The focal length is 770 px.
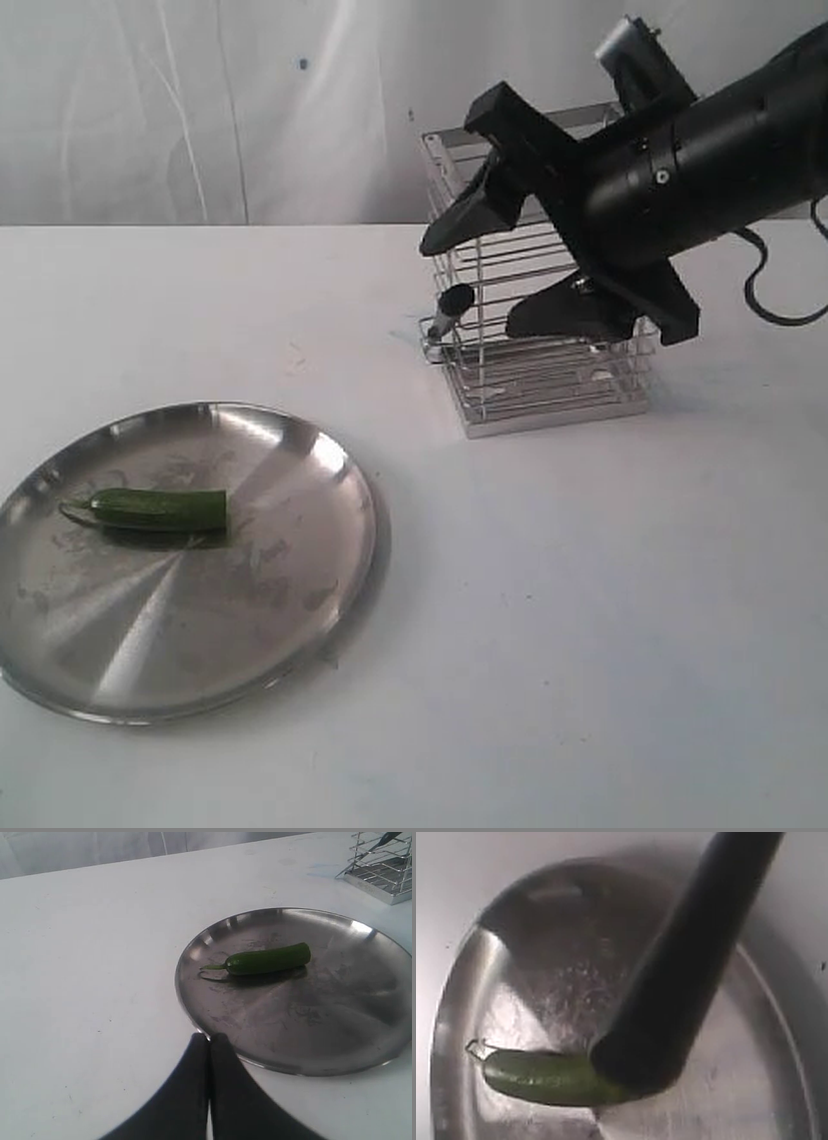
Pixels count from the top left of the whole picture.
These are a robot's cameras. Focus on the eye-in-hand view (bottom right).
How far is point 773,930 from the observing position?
1.034 ft

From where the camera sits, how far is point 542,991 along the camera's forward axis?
39.8 centimetres

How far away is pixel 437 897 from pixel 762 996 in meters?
0.233

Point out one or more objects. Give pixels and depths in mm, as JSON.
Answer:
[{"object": "knife", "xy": [701, 938], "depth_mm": 153}]

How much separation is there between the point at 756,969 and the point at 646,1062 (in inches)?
7.37

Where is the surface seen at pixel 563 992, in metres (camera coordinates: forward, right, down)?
(0.388, -0.030, 0.004)

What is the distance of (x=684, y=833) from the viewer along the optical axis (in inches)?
13.51

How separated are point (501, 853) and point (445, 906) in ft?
0.195

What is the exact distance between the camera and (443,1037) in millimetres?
444

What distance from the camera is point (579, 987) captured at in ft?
1.248

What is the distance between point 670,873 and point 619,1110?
0.369 feet

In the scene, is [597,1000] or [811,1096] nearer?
[811,1096]

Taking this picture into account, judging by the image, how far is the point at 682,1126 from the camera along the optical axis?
1.119 feet

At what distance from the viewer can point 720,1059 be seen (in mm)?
326

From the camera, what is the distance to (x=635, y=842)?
361mm

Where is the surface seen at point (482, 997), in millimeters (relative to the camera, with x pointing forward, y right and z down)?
(430, -78, 6)
